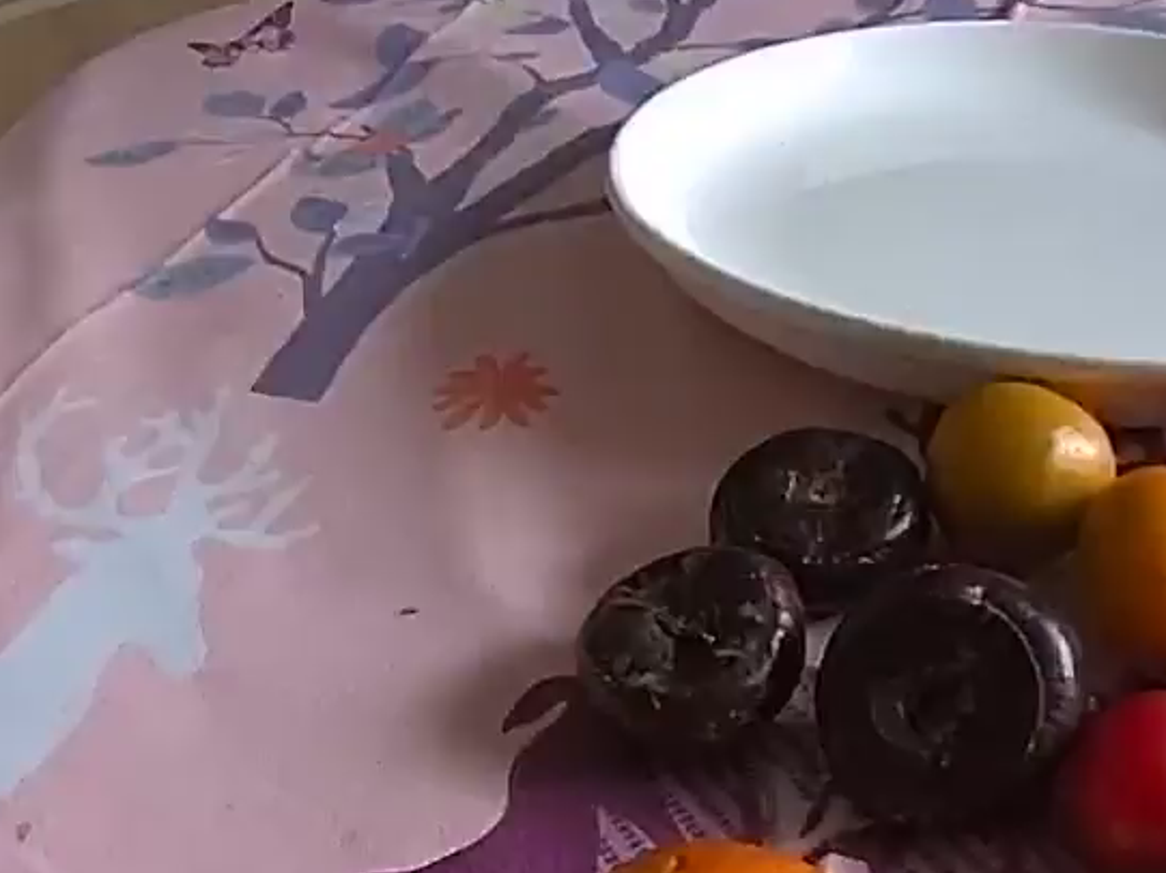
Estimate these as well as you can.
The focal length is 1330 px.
depth to the dark brown passion fruit at pixel (951, 697) - 8 inches
